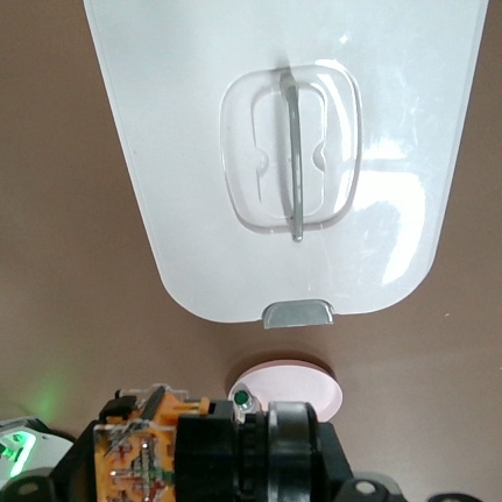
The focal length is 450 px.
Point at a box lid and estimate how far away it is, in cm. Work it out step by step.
Pixel: (213, 174)
Endpoints: (126, 161), (455, 161)
Size in pixels = 455 − 126 = 329 px
Physical size ≈ 23.8 cm
Distance from the camera = focal length × physical size ÷ size in pixels = 450 × 23.8 ÷ 329 = 32.6 cm
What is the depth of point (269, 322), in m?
0.42
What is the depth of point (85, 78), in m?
0.43
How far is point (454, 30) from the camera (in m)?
0.27
